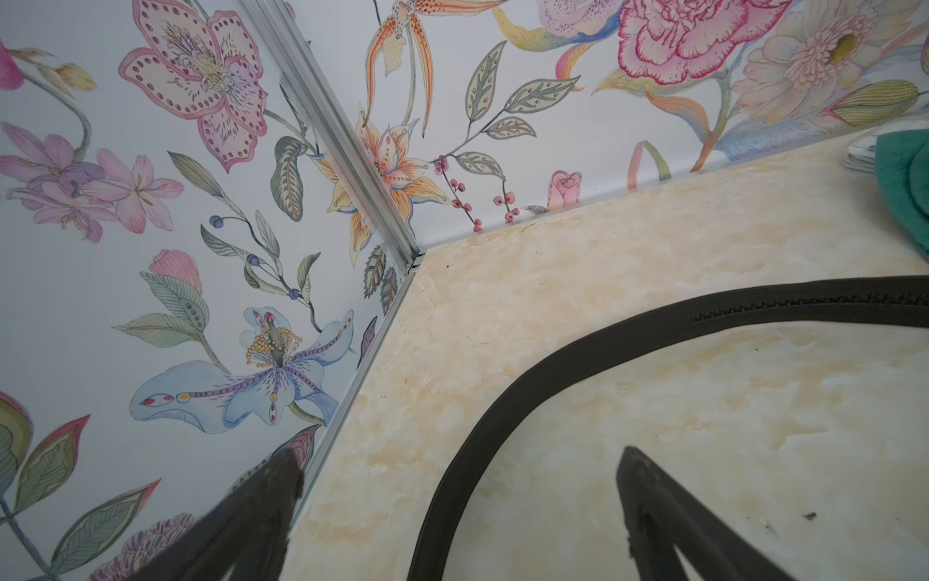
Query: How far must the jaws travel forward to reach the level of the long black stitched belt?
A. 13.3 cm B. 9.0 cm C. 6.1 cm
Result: A. 13.3 cm
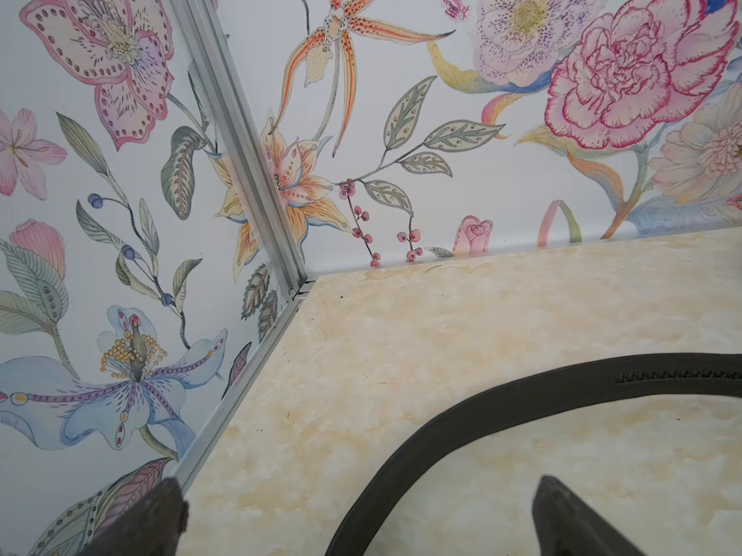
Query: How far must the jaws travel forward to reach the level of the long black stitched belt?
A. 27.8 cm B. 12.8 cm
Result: B. 12.8 cm
